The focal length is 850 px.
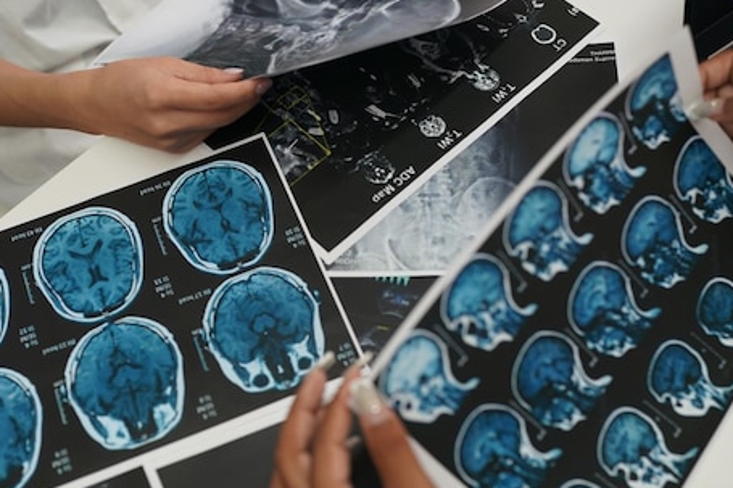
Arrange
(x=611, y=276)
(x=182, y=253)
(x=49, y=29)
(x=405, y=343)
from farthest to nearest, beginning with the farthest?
1. (x=49, y=29)
2. (x=182, y=253)
3. (x=611, y=276)
4. (x=405, y=343)

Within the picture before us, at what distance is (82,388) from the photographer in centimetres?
66

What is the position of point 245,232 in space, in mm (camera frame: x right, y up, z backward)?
(-103, 9, -727)

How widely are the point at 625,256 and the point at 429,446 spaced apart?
203 millimetres

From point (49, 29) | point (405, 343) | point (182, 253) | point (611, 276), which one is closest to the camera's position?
point (405, 343)

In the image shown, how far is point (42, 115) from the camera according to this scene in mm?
854

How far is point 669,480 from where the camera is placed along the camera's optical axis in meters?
0.61

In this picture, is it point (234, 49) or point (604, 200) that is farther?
point (234, 49)

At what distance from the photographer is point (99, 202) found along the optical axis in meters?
0.75

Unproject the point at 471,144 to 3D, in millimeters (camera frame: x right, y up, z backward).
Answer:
(94, 90, -767)

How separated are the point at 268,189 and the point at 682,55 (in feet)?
1.16

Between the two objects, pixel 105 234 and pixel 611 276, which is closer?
pixel 611 276

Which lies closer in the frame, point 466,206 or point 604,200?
point 604,200

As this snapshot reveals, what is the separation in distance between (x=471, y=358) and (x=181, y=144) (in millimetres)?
365

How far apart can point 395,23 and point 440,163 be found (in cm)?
13

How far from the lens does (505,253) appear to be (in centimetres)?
54

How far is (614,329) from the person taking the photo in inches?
23.9

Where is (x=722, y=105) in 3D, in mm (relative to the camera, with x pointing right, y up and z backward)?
(280, 109, -668)

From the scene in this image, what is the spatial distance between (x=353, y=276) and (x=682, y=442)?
0.28 m

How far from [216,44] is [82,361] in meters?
0.31

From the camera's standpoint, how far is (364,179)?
0.75 metres

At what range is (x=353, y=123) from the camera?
2.56 feet

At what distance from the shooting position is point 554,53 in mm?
815
